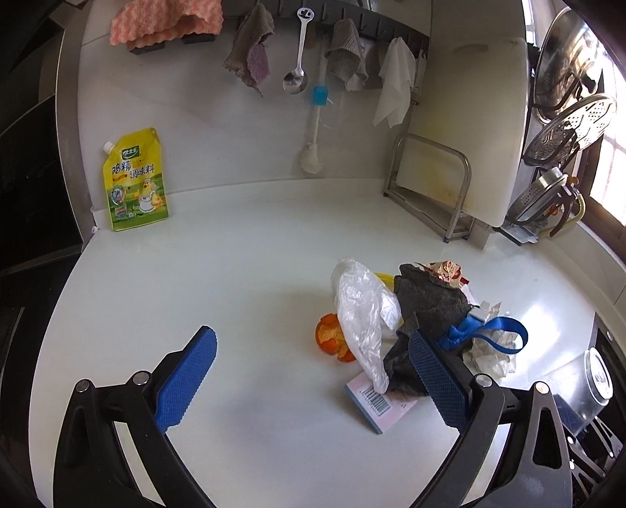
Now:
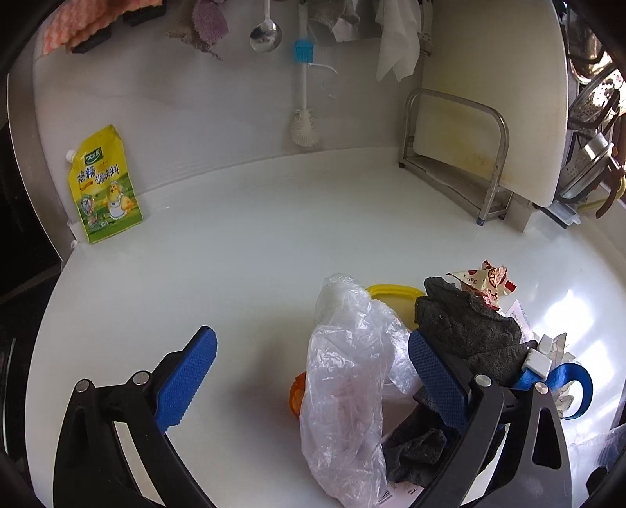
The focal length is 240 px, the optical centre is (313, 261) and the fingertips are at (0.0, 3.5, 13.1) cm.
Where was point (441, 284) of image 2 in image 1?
[410, 267]
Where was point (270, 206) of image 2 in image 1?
[282, 218]
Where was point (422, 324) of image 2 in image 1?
[399, 290]
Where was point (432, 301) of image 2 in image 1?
[404, 278]
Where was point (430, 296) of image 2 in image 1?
[404, 275]
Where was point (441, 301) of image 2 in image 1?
[411, 278]
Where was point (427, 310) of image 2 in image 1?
[402, 282]
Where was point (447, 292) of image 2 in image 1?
[414, 272]
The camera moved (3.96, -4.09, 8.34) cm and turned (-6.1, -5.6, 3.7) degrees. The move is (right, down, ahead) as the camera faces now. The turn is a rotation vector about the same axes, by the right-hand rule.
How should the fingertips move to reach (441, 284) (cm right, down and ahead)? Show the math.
Match in image 1: (410, 267)
Lens distortion: large, but it has little effect on this depth
With the camera's turn undone = (410, 267) rotated by (6.1, 5.6, -3.7) degrees = (438, 234)
Disparity in y = 234 - 284 = -50 px
Pixels from centre = 234 - 261 = -27 px
Depth = (focal length · move down - pixels from centre · move ahead) / disparity = (240 · (-4.09) - (-27) · 8.34) / (-50) = (-981.6 - (-225.18)) / (-50) = -756.42 / (-50) = 15.1 cm
Right of the camera ≈ 9.0 cm
Down from the camera ≈ 1.6 cm
From the fingertips = (right, down, depth) - fingertips = (9.0, 1.6, 15.1) - (0.0, 3.5, 13.1) = (9.0, -1.9, 2.0) cm
Between the fingers? no
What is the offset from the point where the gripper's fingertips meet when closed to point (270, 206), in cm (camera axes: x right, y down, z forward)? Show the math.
Match in image 1: (282, 218)
Lens distortion: small
With the camera's turn undone = (282, 218) rotated by (6.1, 5.6, -3.7) degrees = (302, 193)
Disparity in x = 302 - 270 = 32 px
Pixels from centre = 302 - 313 = -11 px
Depth = (focal length · move right - pixels from centre · move ahead) / disparity = (240 · 3.96 - (-11) · 8.34) / 32 = (950.4 - (-91.74)) / 32 = 1042.14 / 32 = 32.6 cm
Right of the camera ≈ -6.0 cm
Down from the camera ≈ -7.7 cm
From the fingertips = (right, down, depth) - fingertips = (-6.0, -7.7, 32.6) - (0.0, 3.5, 13.1) = (-6.0, -11.2, 19.5) cm
Between the fingers? no
